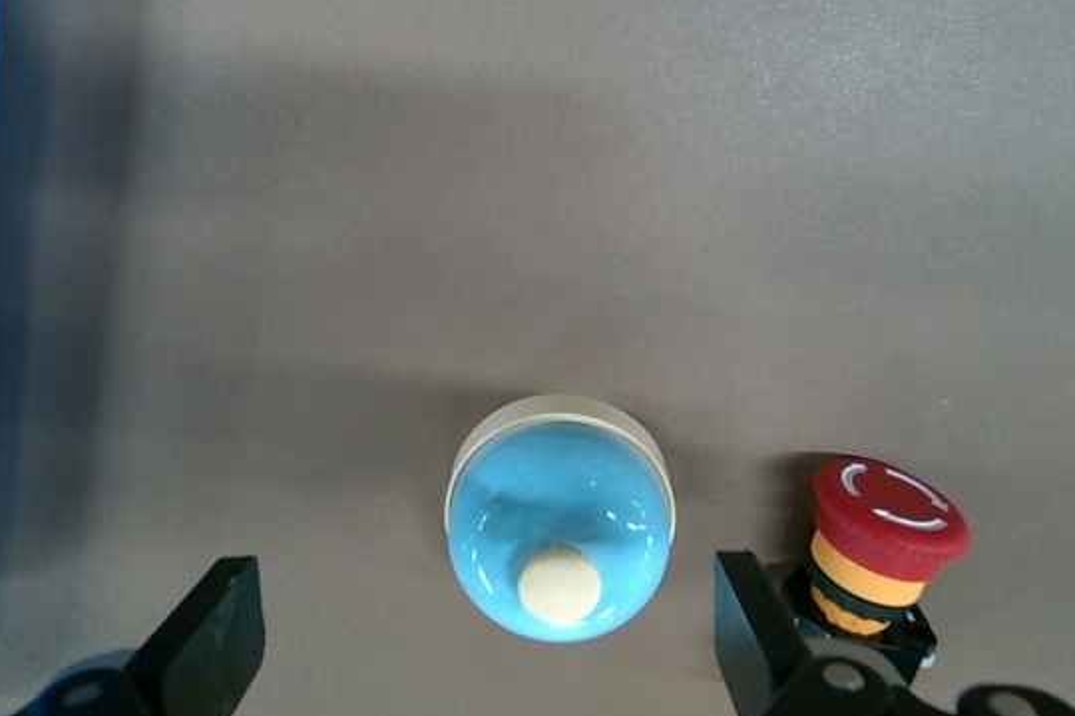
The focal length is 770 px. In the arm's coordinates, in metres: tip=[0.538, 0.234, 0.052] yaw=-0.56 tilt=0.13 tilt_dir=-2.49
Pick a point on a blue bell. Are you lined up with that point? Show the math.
Blue bell: pixel (562, 539)
Going straight down, the gripper lands at: (497, 504)
Offset right in the picture: about 0.016 m
Offset up in the picture: about -0.007 m
Picture right, in the arm's axes = (cos(yaw), sin(yaw)) = (cos(-0.56), sin(-0.56)) = (0.847, -0.531)
Picture up, in the arm's axes = (-sin(yaw), cos(yaw)) = (0.531, 0.847)
Move = offset right * picture right + offset up * picture up = 0.016 * (0.847, -0.531) + (-0.007) * (0.531, 0.847) = (0.010, -0.014) m
Goal = tip + move = (0.538, 0.234) + (0.010, -0.014) = (0.548, 0.220) m
Length of the move = sqrt(0.010^2 + (-0.014)^2) = 0.017 m
Lined up (within 0.02 m)? 0.017 < 0.02, so yes
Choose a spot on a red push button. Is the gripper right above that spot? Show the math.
Red push button: pixel (882, 532)
Going straight down, the gripper lands at: (497, 504)
Offset right in the picture: about 0.094 m
Offset up in the picture: about -0.005 m
Picture right, in the arm's axes = (cos(yaw), sin(yaw)) = (cos(-0.56), sin(-0.56)) = (0.847, -0.531)
Picture up, in the arm's axes = (-sin(yaw), cos(yaw)) = (0.531, 0.847)
Move = offset right * picture right + offset up * picture up = 0.094 * (0.847, -0.531) + (-0.005) * (0.531, 0.847) = (0.077, -0.054) m
Goal = tip + move = (0.538, 0.234) + (0.077, -0.054) = (0.615, 0.180) m
Length of the move = sqrt(0.077^2 + (-0.054)^2) = 0.094 m
Lined up (within 0.02 m)? 0.094 >= 0.02, so no
